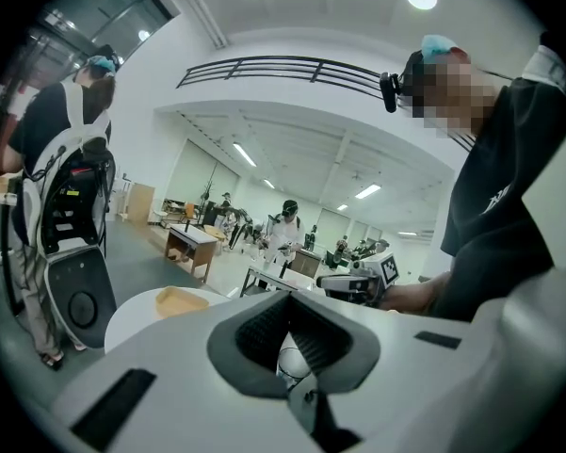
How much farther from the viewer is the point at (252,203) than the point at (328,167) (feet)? ~4.7ft
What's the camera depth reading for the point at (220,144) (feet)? ~12.6ft
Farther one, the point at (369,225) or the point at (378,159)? the point at (369,225)
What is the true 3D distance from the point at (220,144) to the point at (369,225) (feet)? ~18.2ft
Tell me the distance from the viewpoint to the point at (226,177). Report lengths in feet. ~15.0ft
